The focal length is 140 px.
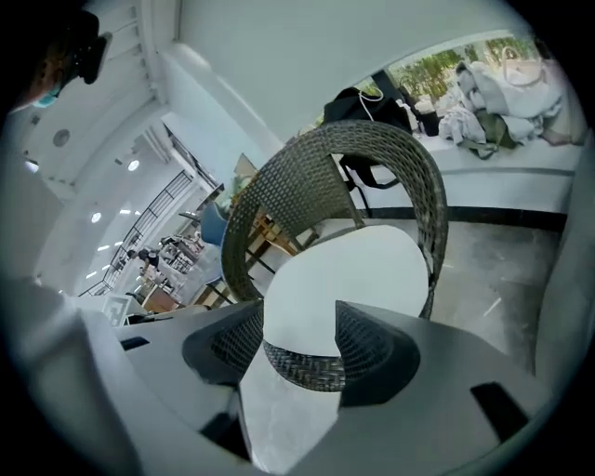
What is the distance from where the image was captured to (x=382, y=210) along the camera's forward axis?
0.747m

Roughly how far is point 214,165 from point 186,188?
4.958m

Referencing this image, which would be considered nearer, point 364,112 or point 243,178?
point 364,112

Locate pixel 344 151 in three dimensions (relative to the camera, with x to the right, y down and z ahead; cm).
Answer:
(11.1, -20.0, 29.1)

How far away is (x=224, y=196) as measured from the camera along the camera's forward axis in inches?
40.33

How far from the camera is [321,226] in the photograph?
1.196m

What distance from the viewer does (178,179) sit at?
16.339 ft

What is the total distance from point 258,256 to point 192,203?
6.206m

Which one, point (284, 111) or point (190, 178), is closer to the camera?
point (284, 111)

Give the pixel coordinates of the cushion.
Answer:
[358,280]

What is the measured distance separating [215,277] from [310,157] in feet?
3.060

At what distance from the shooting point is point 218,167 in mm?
2022

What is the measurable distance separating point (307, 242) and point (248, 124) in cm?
108.6

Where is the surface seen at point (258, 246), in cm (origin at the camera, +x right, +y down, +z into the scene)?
(-44.7, 12.5, 160.8)

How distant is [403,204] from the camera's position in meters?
0.633

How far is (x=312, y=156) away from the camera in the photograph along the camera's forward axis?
1.157 feet

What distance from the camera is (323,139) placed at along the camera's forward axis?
311 millimetres

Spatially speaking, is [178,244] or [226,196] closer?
[226,196]
